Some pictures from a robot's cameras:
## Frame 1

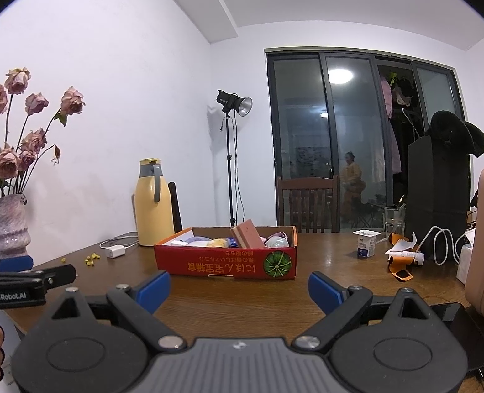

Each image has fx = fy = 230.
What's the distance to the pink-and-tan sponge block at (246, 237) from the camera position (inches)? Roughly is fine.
22
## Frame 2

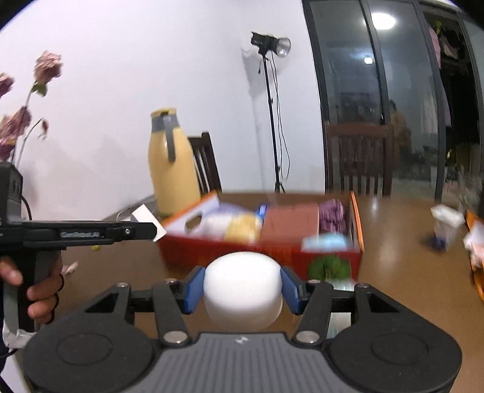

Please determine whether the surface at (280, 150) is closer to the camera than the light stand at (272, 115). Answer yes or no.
No
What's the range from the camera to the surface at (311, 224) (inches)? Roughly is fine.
14
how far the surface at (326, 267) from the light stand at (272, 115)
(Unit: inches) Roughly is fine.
64
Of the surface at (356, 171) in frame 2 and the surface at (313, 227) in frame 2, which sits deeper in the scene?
surface at (356, 171) in frame 2
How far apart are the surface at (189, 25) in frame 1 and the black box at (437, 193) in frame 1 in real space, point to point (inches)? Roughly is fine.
86
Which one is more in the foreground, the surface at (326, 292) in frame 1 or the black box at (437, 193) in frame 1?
surface at (326, 292) in frame 1
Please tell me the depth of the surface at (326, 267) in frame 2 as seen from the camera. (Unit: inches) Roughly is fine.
10
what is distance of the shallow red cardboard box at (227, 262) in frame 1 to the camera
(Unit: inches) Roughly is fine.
18
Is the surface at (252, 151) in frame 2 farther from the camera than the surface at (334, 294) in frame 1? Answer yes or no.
Yes
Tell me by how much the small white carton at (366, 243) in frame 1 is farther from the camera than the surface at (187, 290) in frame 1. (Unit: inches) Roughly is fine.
4
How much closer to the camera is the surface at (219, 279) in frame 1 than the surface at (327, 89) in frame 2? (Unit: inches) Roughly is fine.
45
